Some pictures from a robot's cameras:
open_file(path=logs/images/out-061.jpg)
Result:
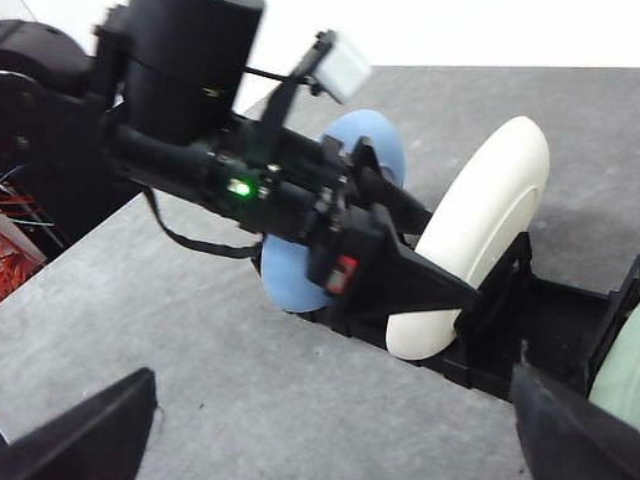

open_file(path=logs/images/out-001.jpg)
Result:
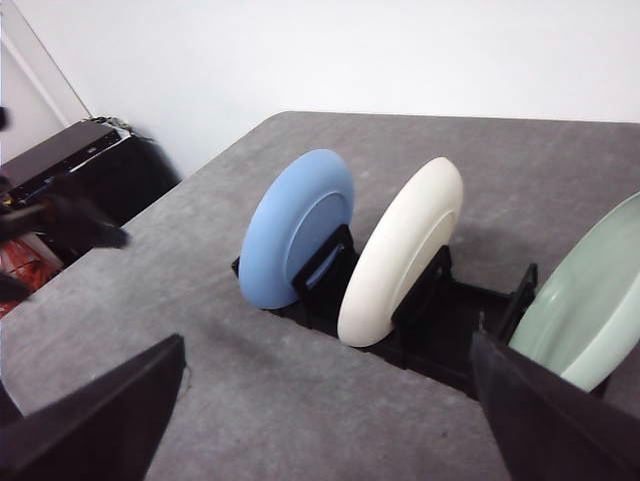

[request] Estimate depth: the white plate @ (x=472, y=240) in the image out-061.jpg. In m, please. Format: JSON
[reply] {"value_m": 0.329}
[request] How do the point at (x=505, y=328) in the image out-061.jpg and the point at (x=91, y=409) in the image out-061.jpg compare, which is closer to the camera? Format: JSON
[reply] {"value": "point at (x=91, y=409) in the image out-061.jpg"}
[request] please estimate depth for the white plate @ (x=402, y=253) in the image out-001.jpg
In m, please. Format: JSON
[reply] {"value_m": 0.349}
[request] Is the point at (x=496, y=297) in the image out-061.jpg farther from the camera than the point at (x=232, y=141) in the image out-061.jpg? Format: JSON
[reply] {"value": true}
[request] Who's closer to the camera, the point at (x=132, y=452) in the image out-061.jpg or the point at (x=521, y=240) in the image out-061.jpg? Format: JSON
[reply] {"value": "point at (x=132, y=452) in the image out-061.jpg"}
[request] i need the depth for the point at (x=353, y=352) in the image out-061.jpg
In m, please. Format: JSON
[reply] {"value_m": 0.516}
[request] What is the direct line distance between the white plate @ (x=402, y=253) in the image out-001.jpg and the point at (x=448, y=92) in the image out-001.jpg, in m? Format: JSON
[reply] {"value_m": 0.549}
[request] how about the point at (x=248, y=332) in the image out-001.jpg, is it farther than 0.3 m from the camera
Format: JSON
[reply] {"value": true}
